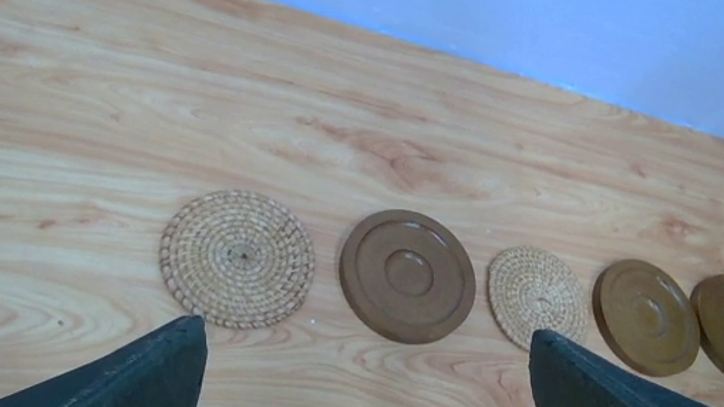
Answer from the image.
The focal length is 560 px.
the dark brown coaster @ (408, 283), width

~0.108 meters.

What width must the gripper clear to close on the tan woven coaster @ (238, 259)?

~0.106 meters.

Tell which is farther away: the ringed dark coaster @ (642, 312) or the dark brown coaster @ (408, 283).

The ringed dark coaster.

